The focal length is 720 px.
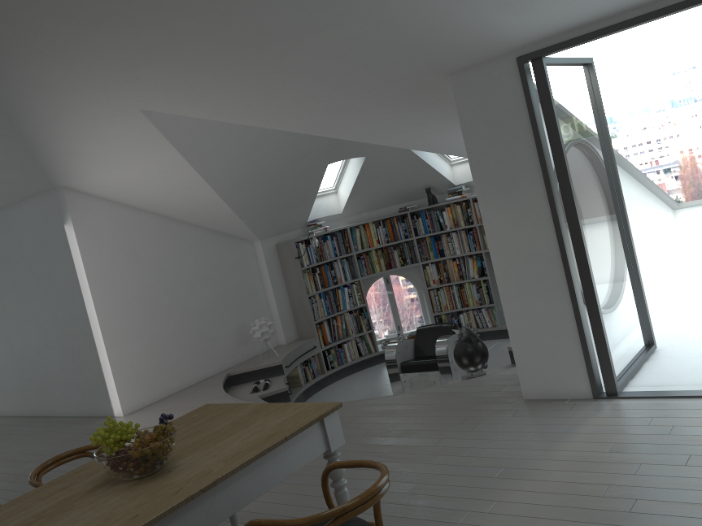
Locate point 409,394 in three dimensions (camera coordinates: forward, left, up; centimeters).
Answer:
(621, -50, -112)

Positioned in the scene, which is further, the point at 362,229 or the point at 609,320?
the point at 609,320

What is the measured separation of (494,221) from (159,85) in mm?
2710

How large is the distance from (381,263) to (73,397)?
4543mm

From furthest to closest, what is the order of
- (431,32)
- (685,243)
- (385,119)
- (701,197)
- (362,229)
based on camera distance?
1. (701,197)
2. (362,229)
3. (685,243)
4. (385,119)
5. (431,32)

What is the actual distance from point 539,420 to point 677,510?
60.0 inches

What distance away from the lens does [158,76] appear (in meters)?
5.27

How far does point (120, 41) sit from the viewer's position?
479 cm

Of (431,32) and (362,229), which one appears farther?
(362,229)

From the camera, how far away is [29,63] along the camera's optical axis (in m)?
5.09

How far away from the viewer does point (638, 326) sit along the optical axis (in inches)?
535

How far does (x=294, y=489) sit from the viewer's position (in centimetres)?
472

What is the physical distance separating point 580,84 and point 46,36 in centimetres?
1792

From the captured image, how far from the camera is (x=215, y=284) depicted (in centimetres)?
922

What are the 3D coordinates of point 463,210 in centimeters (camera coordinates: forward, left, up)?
(1020, -158, 74)

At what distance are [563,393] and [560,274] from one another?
0.87 meters

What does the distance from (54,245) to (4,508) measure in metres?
5.39

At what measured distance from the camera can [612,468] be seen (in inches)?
156

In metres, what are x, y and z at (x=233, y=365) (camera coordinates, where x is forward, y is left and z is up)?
(9.28, 1.52, -1.32)

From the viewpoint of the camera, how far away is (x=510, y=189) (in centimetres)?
511

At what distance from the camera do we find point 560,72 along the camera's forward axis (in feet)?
65.5

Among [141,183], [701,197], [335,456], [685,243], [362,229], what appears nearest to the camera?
[335,456]
